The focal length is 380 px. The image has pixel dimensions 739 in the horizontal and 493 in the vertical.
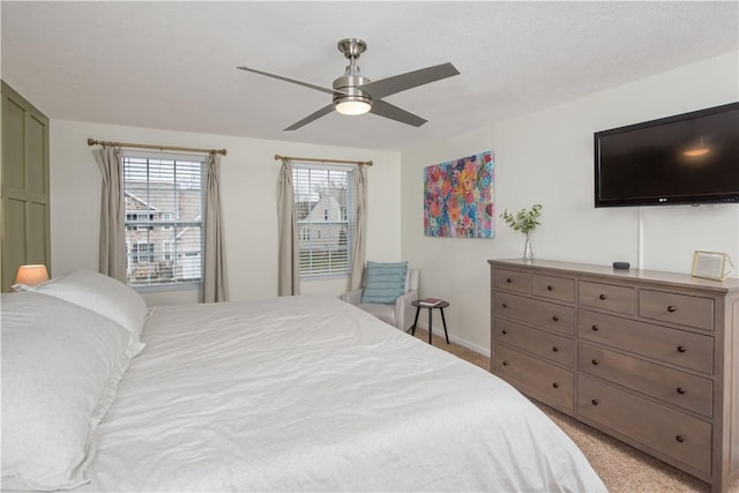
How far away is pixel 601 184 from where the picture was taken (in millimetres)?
2746

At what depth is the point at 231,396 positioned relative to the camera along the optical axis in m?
1.43

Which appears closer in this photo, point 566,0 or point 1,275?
point 566,0

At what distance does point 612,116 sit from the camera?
9.28 ft

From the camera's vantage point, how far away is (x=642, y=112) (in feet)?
8.72

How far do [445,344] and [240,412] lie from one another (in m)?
3.44

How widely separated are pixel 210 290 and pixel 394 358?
9.84 ft

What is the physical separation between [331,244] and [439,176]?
5.41ft

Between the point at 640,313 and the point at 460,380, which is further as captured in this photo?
the point at 640,313

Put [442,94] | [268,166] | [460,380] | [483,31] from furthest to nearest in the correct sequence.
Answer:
[268,166], [442,94], [483,31], [460,380]

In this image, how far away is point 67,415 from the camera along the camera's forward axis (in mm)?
1044

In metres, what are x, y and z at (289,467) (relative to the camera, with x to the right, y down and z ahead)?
(-0.22, 0.62, 1.07)

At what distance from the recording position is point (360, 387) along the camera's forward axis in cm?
152

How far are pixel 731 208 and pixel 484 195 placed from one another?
197 centimetres

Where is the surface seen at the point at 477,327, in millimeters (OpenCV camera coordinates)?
(1161, 869, 4117)

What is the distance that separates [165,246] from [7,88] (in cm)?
190

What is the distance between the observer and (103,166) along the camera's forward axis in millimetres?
3789

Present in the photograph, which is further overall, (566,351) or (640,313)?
(566,351)

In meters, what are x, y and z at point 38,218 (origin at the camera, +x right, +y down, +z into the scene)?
(-2.98, -0.25, 3.45)

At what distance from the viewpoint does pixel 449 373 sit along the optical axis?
1.64 metres

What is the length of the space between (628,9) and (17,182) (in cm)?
418

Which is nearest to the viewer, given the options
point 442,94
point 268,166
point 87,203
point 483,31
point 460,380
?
point 460,380

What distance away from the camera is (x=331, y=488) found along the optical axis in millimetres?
1083
